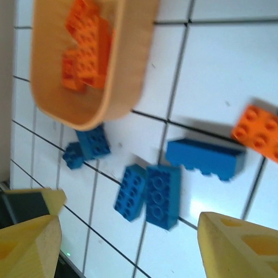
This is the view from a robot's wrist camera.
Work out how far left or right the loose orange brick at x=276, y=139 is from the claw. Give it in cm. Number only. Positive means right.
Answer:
+11.6
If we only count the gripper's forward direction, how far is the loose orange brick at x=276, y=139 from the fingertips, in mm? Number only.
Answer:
90
